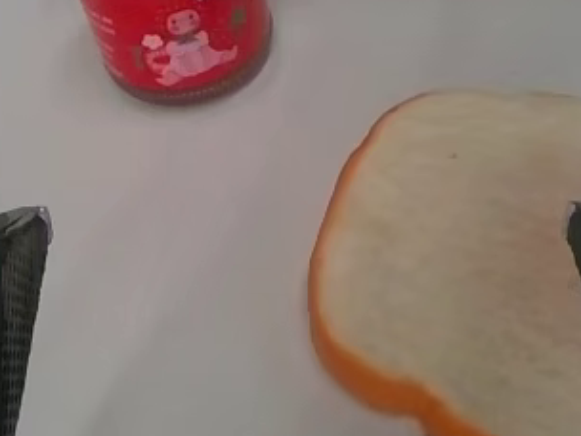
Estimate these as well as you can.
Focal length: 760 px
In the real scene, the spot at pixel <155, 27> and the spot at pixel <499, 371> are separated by 131 millimeters, point to point.
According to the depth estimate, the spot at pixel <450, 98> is 223 millimeters from the camera.
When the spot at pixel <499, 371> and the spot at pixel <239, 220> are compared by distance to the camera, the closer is the spot at pixel <499, 371>.
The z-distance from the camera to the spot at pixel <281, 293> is 205 millimeters.
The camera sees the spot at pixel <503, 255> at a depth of 195 millimeters.
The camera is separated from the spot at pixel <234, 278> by 209 millimeters.
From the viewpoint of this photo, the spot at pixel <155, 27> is 216 millimeters away.
